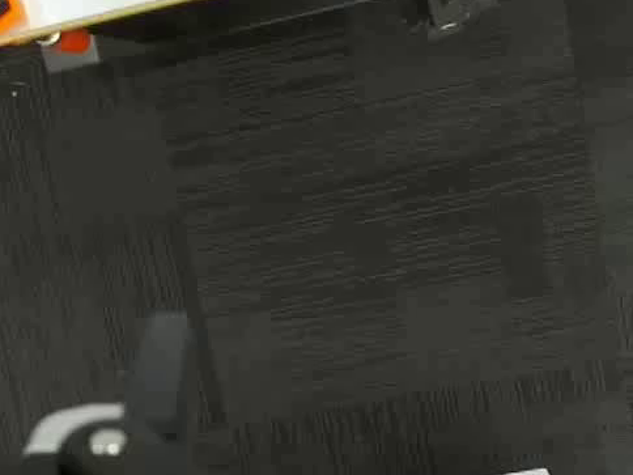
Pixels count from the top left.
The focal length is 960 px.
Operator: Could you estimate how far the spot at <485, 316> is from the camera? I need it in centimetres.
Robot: approximately 155.2 centimetres
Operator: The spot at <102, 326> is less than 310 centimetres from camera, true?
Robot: yes
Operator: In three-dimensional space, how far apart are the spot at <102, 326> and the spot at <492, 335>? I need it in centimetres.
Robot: approximately 63.5 centimetres
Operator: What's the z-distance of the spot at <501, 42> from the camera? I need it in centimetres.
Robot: approximately 148.7 centimetres
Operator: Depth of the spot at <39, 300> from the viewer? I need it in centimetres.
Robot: approximately 156.0 centimetres
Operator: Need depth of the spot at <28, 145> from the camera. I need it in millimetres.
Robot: approximately 1523 millimetres
